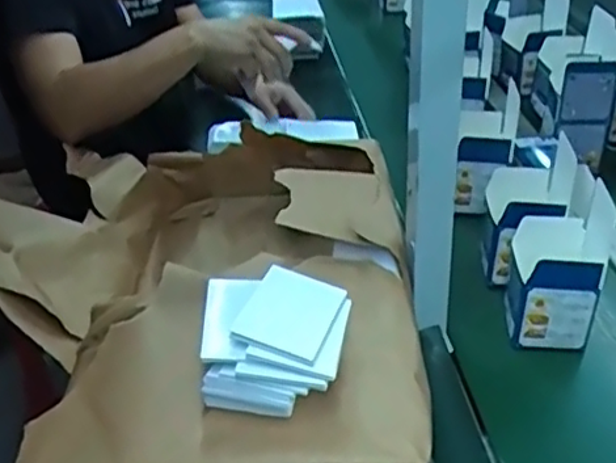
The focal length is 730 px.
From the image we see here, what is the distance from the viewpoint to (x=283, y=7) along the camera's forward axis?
1.387m

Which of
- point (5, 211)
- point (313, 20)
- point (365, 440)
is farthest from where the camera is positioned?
point (313, 20)

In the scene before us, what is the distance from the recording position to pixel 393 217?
80.5 centimetres

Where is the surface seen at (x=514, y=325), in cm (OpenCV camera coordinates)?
(22.9, 10.5, 80.8)

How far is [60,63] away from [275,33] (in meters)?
0.312

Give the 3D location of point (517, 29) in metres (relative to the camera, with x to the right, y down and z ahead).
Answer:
(0.364, -0.351, 1.256)

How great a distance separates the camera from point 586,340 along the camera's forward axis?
80.1 cm

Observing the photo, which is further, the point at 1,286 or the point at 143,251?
the point at 143,251

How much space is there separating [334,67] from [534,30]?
375mm

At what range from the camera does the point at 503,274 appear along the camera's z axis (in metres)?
0.871

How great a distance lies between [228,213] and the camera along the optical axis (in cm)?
100.1

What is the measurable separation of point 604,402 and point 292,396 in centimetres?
35.4

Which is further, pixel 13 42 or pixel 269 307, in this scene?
pixel 13 42

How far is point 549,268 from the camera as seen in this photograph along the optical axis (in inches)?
29.55

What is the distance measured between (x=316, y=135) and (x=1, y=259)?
443 millimetres

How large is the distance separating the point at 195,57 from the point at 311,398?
502mm

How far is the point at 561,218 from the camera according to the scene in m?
0.808

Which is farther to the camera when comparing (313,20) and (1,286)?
(313,20)

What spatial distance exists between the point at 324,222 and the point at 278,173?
0.103 meters

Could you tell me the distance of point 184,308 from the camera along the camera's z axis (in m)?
0.705

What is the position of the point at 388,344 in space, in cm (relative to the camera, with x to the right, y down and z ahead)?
(7.4, 10.3, 67.0)

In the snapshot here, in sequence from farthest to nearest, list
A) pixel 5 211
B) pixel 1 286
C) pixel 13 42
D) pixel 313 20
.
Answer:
pixel 313 20
pixel 13 42
pixel 5 211
pixel 1 286

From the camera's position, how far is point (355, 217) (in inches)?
31.30
